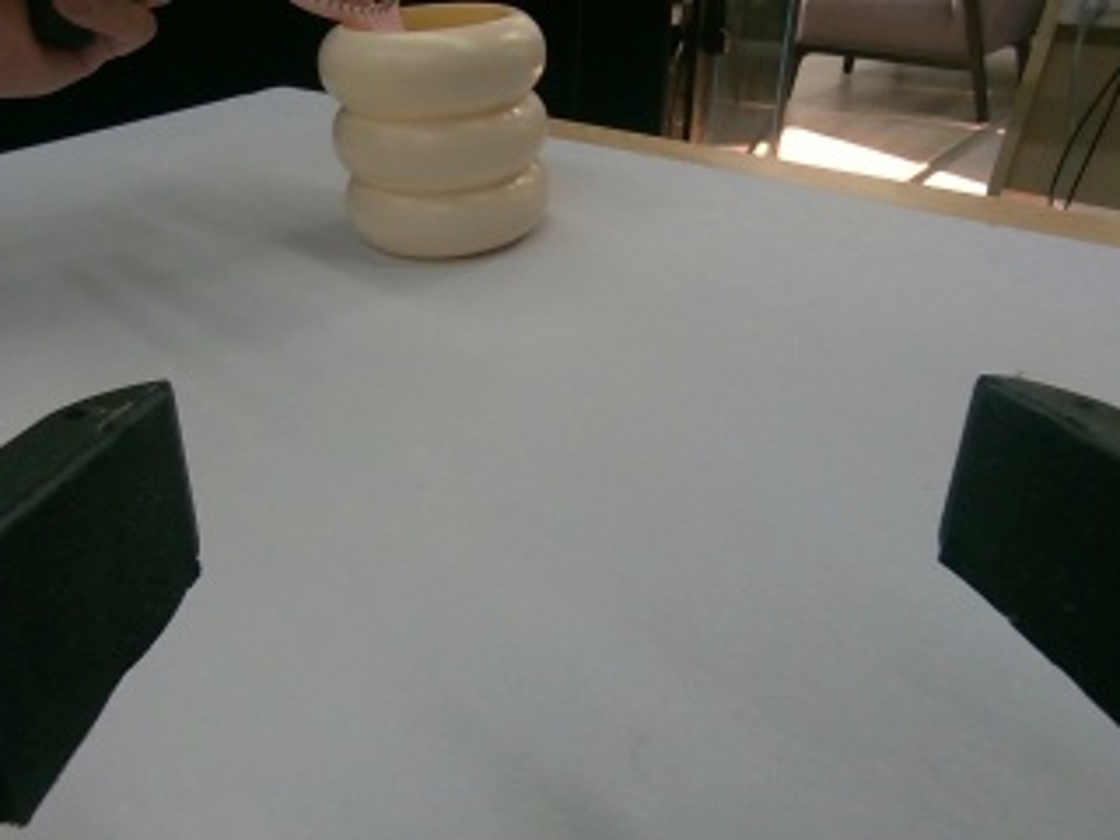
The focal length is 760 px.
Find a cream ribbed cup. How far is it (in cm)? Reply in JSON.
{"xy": [442, 131], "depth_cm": 33.0}
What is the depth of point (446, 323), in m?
0.31
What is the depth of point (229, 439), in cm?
25.7
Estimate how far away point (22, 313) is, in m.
0.34
